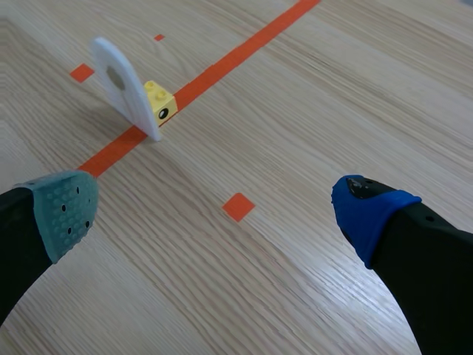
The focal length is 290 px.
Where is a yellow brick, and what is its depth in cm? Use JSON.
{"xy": [160, 101], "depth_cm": 25.6}
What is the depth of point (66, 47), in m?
0.311
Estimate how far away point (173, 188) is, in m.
0.240
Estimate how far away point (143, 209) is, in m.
0.231
